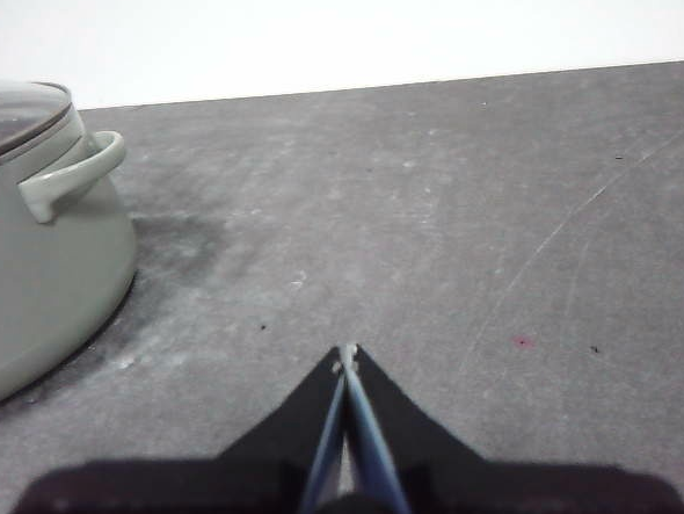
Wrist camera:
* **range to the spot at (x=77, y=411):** 30 centimetres.
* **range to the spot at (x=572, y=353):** 28 centimetres.
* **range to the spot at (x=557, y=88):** 64 centimetres.
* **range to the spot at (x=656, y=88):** 59 centimetres.
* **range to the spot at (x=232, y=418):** 28 centimetres.
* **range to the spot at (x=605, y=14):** 65 centimetres.
